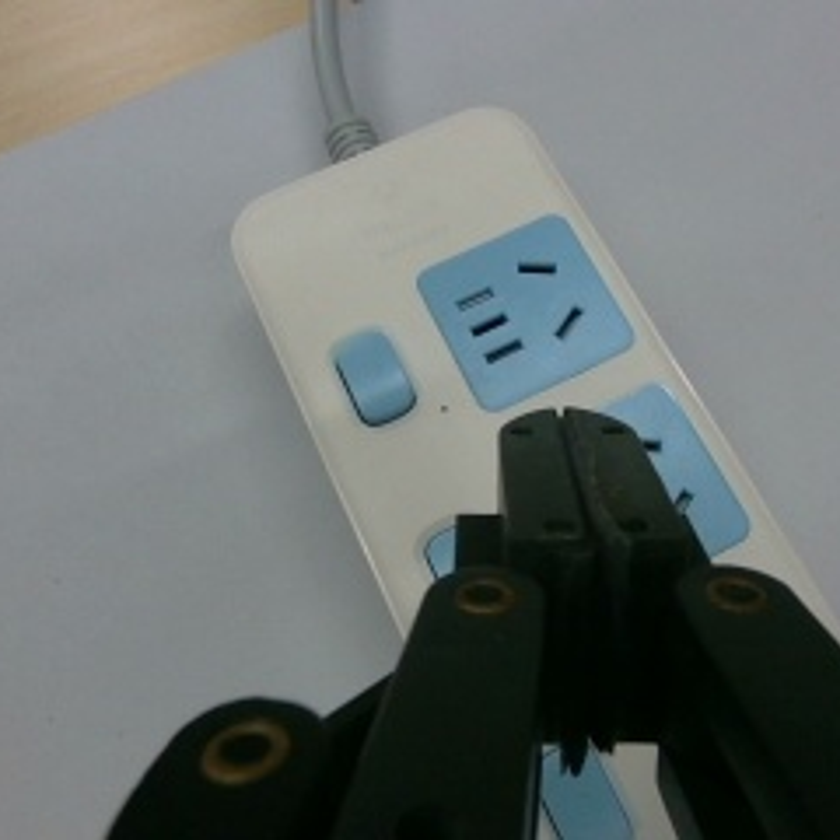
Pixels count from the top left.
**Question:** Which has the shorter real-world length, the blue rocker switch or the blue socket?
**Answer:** The blue rocker switch.

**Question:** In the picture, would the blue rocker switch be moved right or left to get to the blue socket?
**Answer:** Right.

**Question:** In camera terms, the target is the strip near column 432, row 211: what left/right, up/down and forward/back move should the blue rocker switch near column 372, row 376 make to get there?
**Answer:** Right by 10 millimetres, up by 35 millimetres and forward by 13 millimetres.

